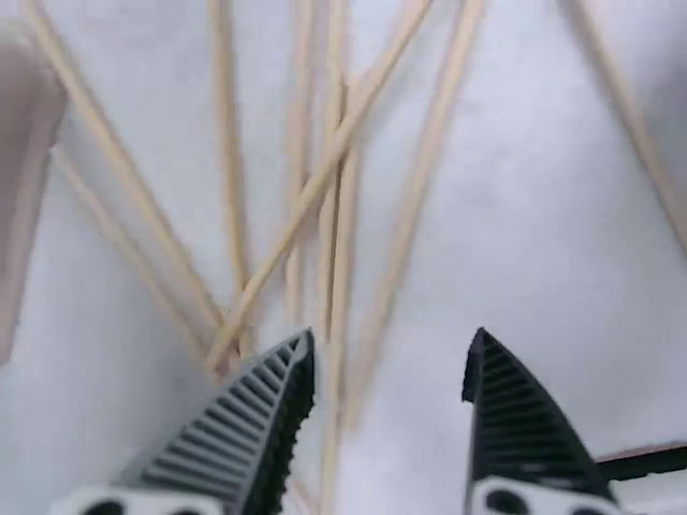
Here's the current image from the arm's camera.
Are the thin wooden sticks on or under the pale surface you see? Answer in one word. On
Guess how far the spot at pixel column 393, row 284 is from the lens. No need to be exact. About 7 in.
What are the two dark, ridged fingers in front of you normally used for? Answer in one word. Gripping
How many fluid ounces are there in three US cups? Three US cups is 24 US fluid ounces.
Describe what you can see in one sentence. Several thin, pale wooden sticks lie scattered and partly crossing on a whitish surface, with two dark ridged gripper fingers at the bottom and a pinkish-brown object at the left edge.
